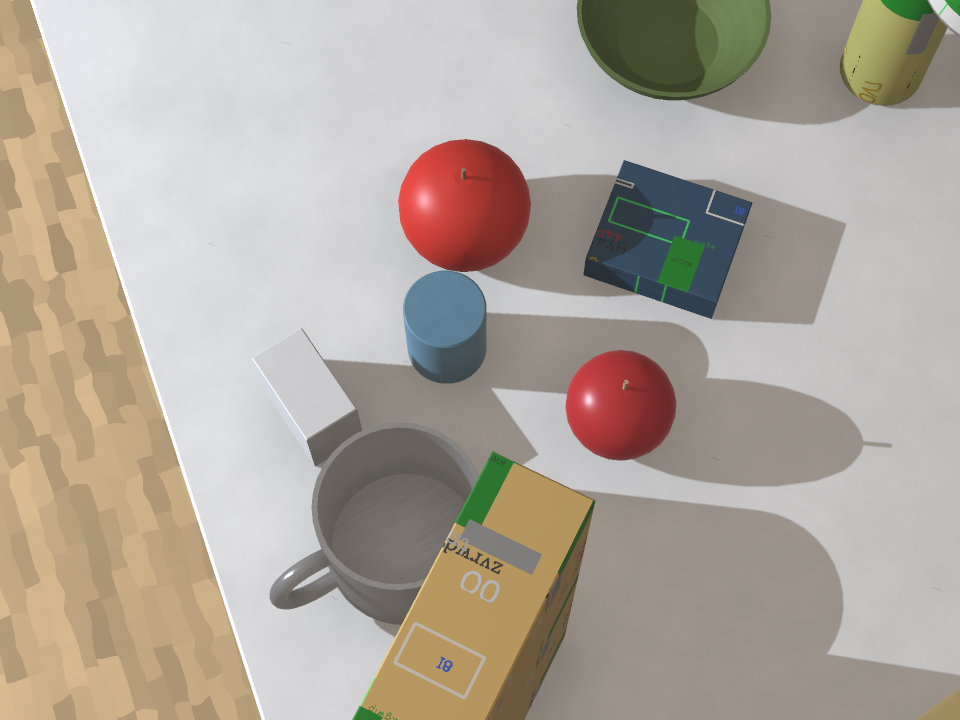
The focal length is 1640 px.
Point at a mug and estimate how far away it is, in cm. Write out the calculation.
Position in the image: (381, 519)
Endpoints: (339, 589), (424, 426)
Apparent size = sqrt((424 - 339)^2 + (589 - 426)^2) = 184 px
Physical size ≈ 10.3 cm
Distance from the camera = focal length * physical size / apparent size = 1640 * 10.3 / 184 = 91.8 cm
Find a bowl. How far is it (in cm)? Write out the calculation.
Position in the image: (674, 43)
Endpoints: (588, 50), (762, 50)
Apparent size = 762 - 588 = 174 px
Physical size ≈ 10.9 cm
Distance from the camera = focal length * physical size / apparent size = 1640 * 10.9 / 174 = 102.7 cm
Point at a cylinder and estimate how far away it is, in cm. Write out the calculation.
Position in the image: (445, 326)
Endpoints: (405, 327), (486, 327)
Apparent size = 486 - 405 = 81 px
Physical size ≈ 4.6 cm
Distance from the camera = focal length * physical size / apparent size = 1640 * 4.6 / 81 = 93.1 cm
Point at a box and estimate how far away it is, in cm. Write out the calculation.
Position in the image: (667, 239)
Endpoints: (602, 216), (731, 260)
Apparent size = sqrt((731 - 602)^2 + (260 - 216)^2) = 136 px
Physical size ≈ 8.2 cm
Distance from the camera = focal length * physical size / apparent size = 1640 * 8.2 / 136 = 98.9 cm
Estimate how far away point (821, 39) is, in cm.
106.7
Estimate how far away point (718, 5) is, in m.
1.065
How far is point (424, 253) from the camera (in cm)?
97.3
